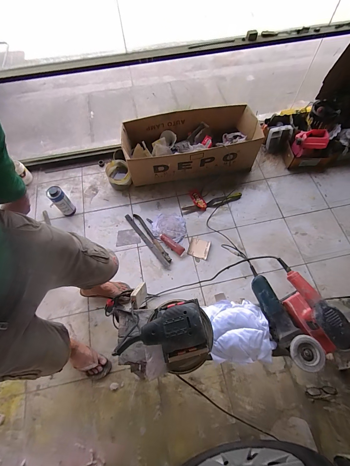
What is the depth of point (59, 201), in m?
1.414
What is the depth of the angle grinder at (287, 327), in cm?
72.2
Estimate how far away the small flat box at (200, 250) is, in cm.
139.0
